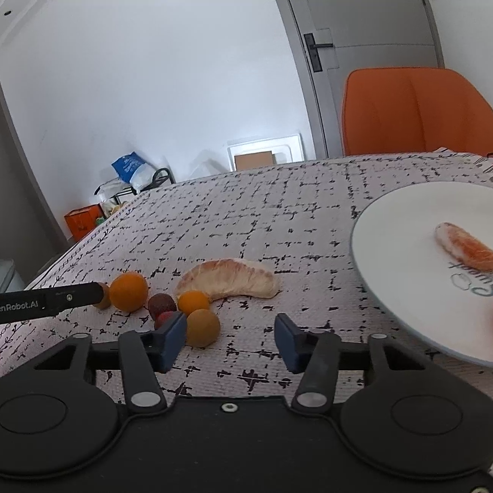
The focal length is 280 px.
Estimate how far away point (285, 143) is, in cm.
156.1
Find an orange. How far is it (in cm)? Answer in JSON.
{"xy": [129, 288], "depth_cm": 23.7}
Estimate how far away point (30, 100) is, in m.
1.789
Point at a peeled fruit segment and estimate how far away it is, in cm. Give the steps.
Pixel: (222, 278)
Edges: (178, 282), (275, 277)
Size in pixels = √((275 - 178)² + (282 - 277)²) = 97 px
Actual size ≈ 8.3 cm
Depth = focal length · actual size / size in pixels = 280 · 8.3 / 97 = 24.0 cm
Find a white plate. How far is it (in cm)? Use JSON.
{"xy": [441, 300], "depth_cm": 15.1}
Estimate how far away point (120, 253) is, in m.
0.350
